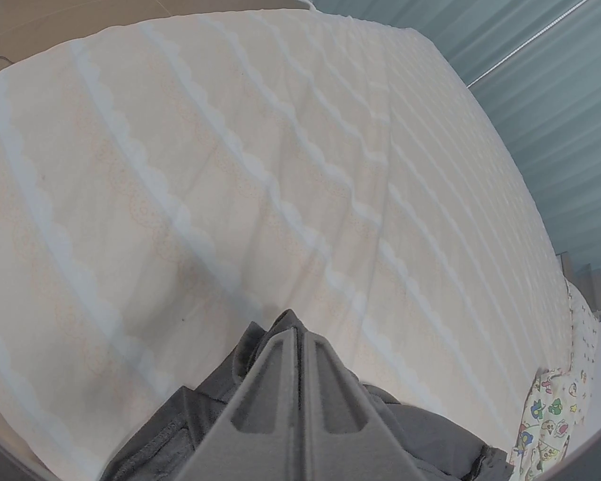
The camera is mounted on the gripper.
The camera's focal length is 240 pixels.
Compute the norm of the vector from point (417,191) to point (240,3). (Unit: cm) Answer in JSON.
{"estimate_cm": 136.9}

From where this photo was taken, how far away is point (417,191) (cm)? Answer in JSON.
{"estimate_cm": 31.3}

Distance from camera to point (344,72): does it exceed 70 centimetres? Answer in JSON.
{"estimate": false}

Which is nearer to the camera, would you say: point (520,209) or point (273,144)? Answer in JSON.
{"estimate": "point (273,144)"}

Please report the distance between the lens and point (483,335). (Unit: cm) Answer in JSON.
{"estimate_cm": 31.8}

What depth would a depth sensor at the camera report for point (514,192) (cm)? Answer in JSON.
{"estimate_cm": 67.8}

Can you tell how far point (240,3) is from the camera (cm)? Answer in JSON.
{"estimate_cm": 89.4}

